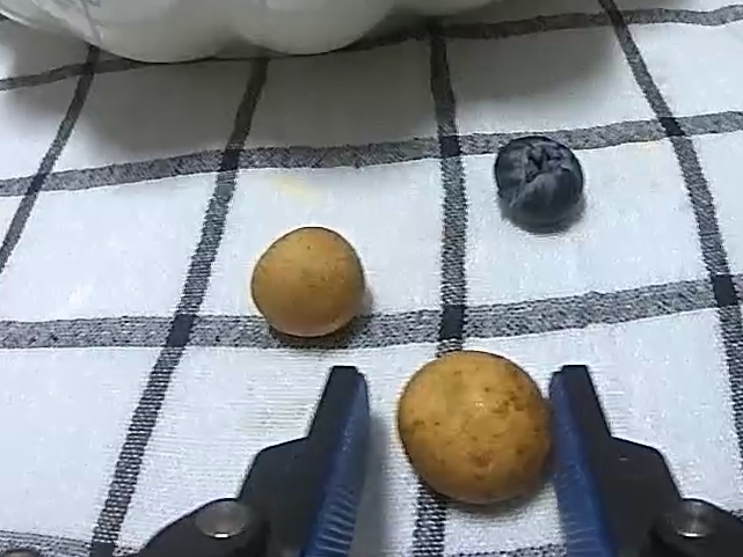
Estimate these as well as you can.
To start with the rightmost of the two items in the image, which should the arm pick up, the dark blue berry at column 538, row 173 or the smaller tan fruit at column 306, row 283?
Answer: the dark blue berry
If the smaller tan fruit at column 306, row 283 is nudged a bit to the right in the camera view, does the horizontal gap between it and the dark blue berry shrink?
Answer: yes
